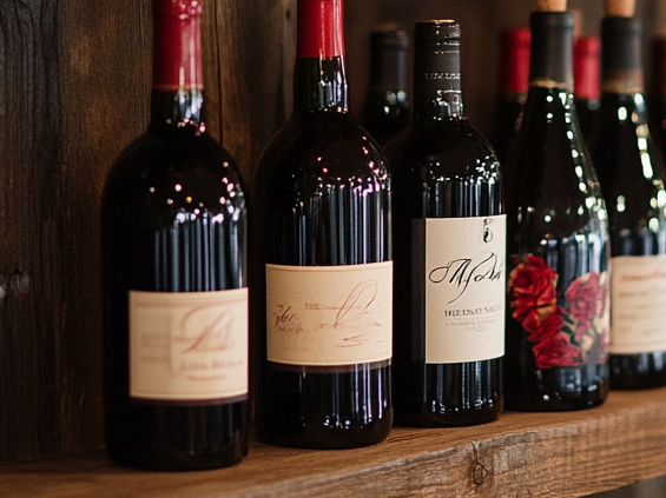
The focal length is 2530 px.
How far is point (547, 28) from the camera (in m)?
1.724
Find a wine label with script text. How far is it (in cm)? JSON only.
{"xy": [460, 289], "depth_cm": 161.4}
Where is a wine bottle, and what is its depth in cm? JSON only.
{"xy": [323, 245], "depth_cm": 154.9}
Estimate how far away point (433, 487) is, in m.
1.562
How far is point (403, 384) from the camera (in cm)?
162.7
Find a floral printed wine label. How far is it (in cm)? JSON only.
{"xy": [559, 312], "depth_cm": 170.0}
